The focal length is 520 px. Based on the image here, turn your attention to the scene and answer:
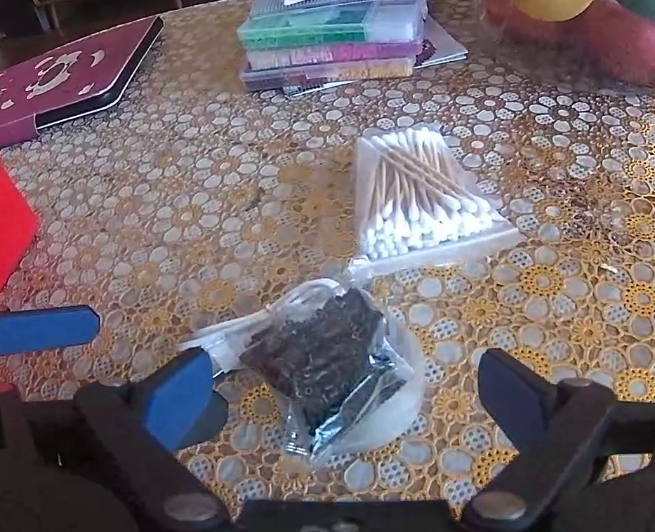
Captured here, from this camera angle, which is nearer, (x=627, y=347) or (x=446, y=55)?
(x=627, y=347)

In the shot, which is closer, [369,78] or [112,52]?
[369,78]

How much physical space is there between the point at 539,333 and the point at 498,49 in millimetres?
251

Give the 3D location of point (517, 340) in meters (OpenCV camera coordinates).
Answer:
(0.079, 0.032, 0.209)

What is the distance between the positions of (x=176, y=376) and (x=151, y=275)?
0.568 ft

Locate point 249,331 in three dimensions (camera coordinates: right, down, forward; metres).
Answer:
(-0.033, 0.028, 0.222)

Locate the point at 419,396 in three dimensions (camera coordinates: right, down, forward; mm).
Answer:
(35, 50, 194)

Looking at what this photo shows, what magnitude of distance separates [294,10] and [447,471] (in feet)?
1.05

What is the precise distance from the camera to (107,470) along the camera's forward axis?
2.55 inches

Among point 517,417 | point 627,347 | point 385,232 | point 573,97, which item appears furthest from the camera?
point 573,97

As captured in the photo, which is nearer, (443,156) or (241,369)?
(241,369)

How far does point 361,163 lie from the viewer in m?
0.27

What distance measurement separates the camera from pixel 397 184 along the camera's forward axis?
25.4cm

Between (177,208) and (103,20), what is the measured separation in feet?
7.38

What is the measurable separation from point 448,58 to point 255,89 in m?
0.15

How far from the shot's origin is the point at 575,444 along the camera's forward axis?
68 mm

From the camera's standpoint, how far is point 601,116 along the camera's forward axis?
0.29 metres

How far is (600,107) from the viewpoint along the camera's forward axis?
0.981 ft

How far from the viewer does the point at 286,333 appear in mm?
192

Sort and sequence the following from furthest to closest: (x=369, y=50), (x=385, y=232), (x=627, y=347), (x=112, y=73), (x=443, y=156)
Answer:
(x=112, y=73) → (x=369, y=50) → (x=443, y=156) → (x=385, y=232) → (x=627, y=347)

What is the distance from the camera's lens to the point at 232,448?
0.659 feet

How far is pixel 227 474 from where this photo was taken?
19.4cm

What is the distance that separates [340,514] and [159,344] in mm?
202
